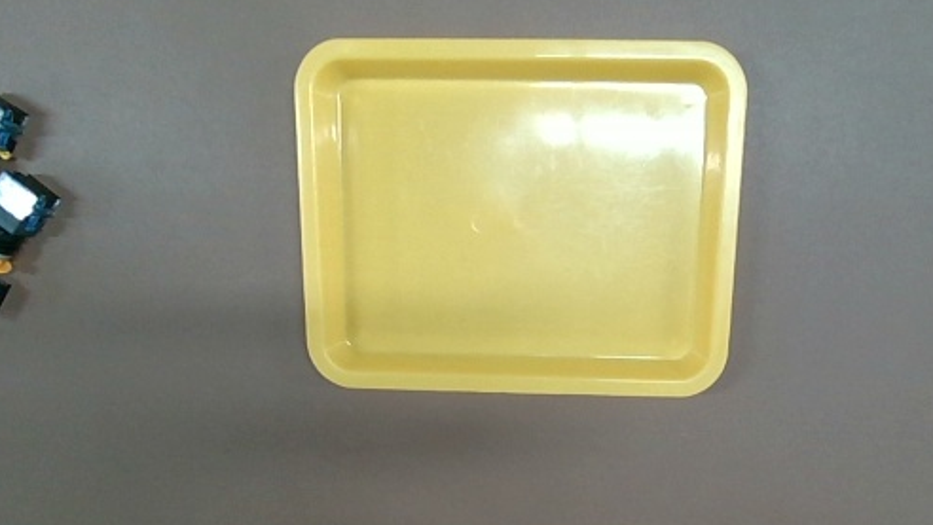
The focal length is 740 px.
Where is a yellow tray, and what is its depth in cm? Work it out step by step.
Position in the image: (522, 203)
Edges: (301, 212), (736, 220)
Size in pixels = sqrt((736 - 301)**2 + (220 - 212)**2) = 435 px
Actual size ~ 33.1 cm
Distance = focal length * actual size / size in pixels = 740 * 33.1 / 435 = 56.3 cm
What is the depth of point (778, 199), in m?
0.56
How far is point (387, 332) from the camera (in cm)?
60.8
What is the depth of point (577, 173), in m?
0.57
